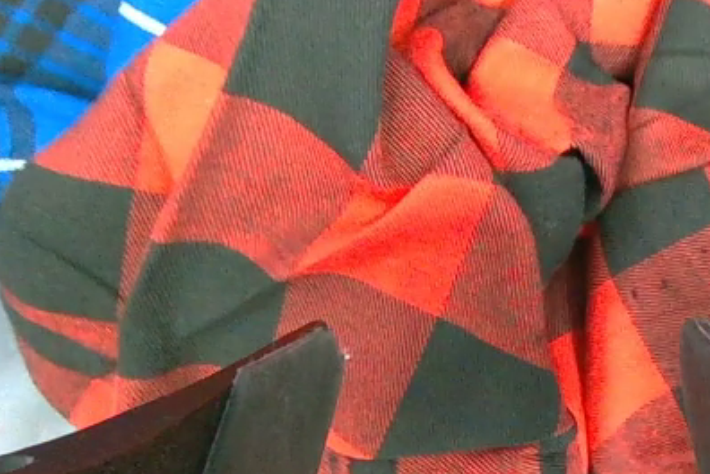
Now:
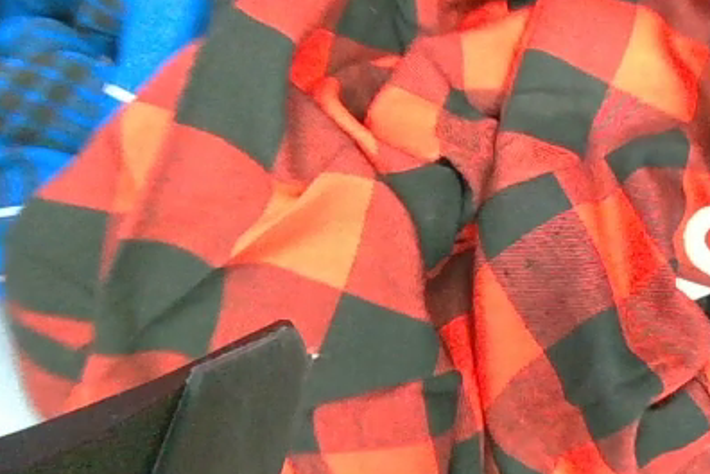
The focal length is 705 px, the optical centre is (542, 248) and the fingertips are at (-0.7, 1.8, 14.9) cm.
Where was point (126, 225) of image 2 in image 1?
[161, 222]
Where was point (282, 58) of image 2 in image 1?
[380, 13]
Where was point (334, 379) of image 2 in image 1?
[425, 427]
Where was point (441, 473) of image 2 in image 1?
out of view
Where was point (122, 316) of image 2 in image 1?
[154, 330]
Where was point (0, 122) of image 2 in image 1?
out of view
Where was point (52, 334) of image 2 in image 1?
[63, 332]
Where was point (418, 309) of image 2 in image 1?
[535, 352]
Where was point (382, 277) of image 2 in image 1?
[492, 306]
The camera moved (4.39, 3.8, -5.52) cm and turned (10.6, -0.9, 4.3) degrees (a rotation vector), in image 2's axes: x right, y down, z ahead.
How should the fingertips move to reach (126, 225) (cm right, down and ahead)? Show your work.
Match in image 1: (161, 222)
Lens distortion: small
With the camera's turn undone = (161, 222) rotated by (-10.6, 0.9, -4.3) degrees = (174, 381)
Disparity in y = 381 - 225 = 156 px
Pixels from centre = 381 - 248 = 133 px
Depth = (focal length · move down - pixels from centre · move ahead) / disparity = (705 · 3.8 - 133 · (-5.52)) / 156 = (2679 - (-734.16)) / 156 = 3413.16 / 156 = 21.9 cm
Right of the camera ≈ -13.1 cm
Down from the camera ≈ -0.7 cm
Offset = (right, down, depth) - fingertips = (-13.1, -0.7, 21.9) - (-0.7, 1.8, 14.9) = (-12.4, -2.5, 7.0) cm
Would closing now pinch that exact spot? no
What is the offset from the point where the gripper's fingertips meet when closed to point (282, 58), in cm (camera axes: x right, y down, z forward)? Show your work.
Match in image 1: (380, 13)
Lens distortion: small
With the camera's turn undone = (380, 13) rotated by (-10.6, 0.9, -4.3) degrees = (386, 163)
Disparity in y = 163 - 58 = 105 px
Pixels from centre = 163 - 248 = -85 px
Depth = (focal length · move down - pixels from centre · move ahead) / disparity = (705 · 3.8 - (-85) · (-5.52)) / 105 = (2679 - 469.2) / 105 = 2209.8 / 105 = 21.0 cm
Right of the camera = (x - centre x) · depth / focal length = (282 - 542) · 21.0 / 705 = -7.7 cm
Down from the camera = (y - centre y) · depth / focal length = (58 - 248) · 21.0 / 705 = -5.7 cm
Offset = (right, down, depth) - fingertips = (-7.7, -5.7, 21.0) - (-0.7, 1.8, 14.9) = (-7.0, -7.5, 6.1) cm
Would closing now pinch that exact spot? no
